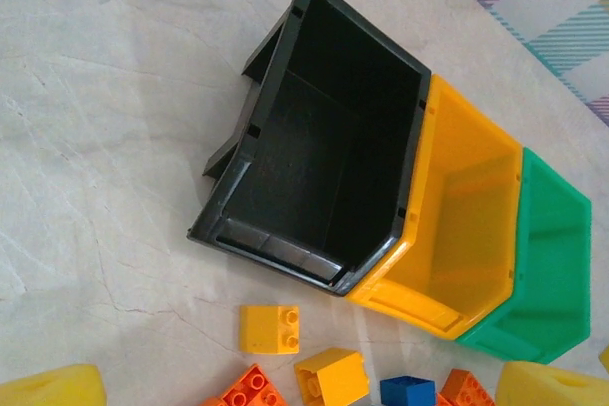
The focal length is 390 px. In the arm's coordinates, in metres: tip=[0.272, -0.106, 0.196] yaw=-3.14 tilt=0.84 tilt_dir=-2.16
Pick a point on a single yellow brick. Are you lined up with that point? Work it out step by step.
Single yellow brick: at (271, 329)
Going straight down, the gripper lands at: (143, 345)
Error right in the picture ~ 0.075 m
Error up in the picture ~ 0.010 m
Picture right, in the arm's axes = (cos(yaw), sin(yaw)) = (cos(-3.14), sin(-3.14)) = (-1.000, -0.002)
Picture up, in the arm's axes = (-sin(yaw), cos(yaw)) = (0.002, -1.000)
Move = error right * picture right + error up * picture up = 0.075 * (-1.000, -0.002) + 0.010 * (0.002, -1.000) = (-0.075, -0.010) m
New position = tip + move = (0.272, -0.106) + (-0.075, -0.010) = (0.197, -0.116) m
Length of the move = sqrt((-0.075)**2 + (-0.010)**2) = 0.076 m
Lined up (within 0.02 m)? 0.076 >= 0.02, so no
